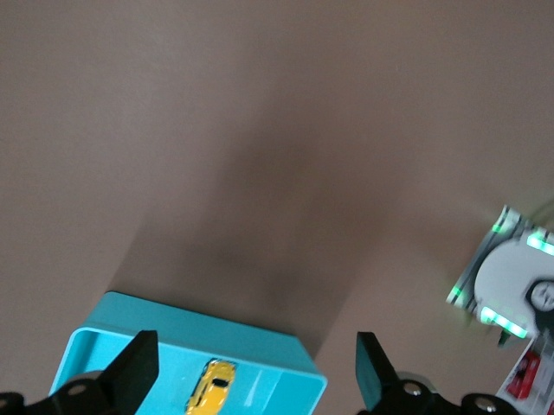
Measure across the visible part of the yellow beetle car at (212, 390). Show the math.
Actual size: about 4.2 cm
Endpoints: (197, 383), (226, 397)
Size in pixels = sqrt((226 - 197)^2 + (397 - 383)^2) = 32 px
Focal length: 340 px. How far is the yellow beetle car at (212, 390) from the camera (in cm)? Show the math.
Depth = focal length * actual size / size in pixels = 340 * 4.2 / 32 = 44.6 cm
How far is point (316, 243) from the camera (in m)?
0.460
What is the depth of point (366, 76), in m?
0.411
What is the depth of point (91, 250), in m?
0.383
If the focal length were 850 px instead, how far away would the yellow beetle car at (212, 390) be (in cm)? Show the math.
Depth = focal length * actual size / size in pixels = 850 * 4.2 / 32 = 111.6 cm
